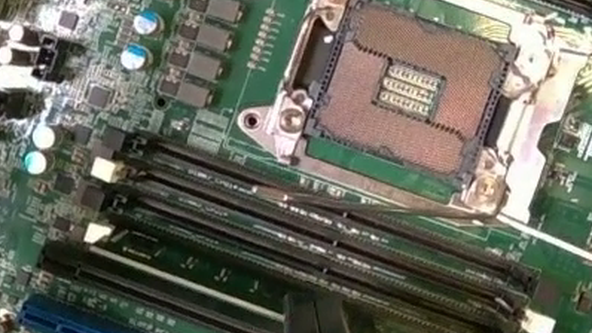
[request] How wide does the hand have to open to take the CPU socket in mm?
[reply] About 59 mm across.
[request] Where along the depth axis is the CPU socket, counting from the camera in mm?
[reply] 203 mm.
